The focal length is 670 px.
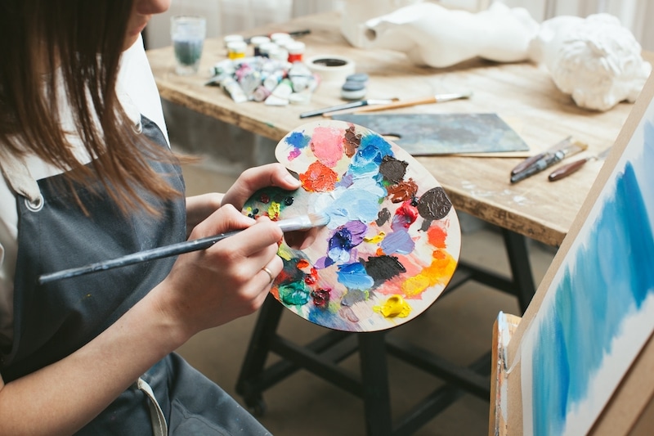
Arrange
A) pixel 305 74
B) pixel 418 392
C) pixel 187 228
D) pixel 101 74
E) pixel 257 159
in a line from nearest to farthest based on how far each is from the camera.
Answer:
1. pixel 101 74
2. pixel 187 228
3. pixel 305 74
4. pixel 418 392
5. pixel 257 159

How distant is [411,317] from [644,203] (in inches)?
13.0

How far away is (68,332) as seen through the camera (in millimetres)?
826

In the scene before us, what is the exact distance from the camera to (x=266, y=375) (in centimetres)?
176

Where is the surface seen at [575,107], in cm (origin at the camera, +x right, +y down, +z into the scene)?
(56, -25, 150)

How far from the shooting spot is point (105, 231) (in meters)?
0.84

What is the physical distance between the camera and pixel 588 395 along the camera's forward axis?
56cm

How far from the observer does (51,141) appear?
70 cm

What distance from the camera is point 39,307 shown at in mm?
774

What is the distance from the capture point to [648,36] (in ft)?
7.00

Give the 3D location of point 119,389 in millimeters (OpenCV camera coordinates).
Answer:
(-243, 201, 784)

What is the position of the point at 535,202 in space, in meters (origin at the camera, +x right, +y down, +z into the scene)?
(0.34, -0.03, 1.10)

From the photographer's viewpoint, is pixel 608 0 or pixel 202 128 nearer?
pixel 608 0

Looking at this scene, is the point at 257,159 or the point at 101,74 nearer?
the point at 101,74

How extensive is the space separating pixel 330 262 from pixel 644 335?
46 centimetres

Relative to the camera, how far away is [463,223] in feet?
8.80

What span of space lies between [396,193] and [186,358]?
128 cm

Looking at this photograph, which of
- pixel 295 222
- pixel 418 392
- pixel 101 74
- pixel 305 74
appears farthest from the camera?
pixel 418 392

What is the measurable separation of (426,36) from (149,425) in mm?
1150

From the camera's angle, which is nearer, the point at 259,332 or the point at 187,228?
the point at 187,228

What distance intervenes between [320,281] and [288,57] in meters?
1.00

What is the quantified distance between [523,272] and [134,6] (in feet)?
4.23

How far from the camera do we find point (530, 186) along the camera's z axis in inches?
45.3
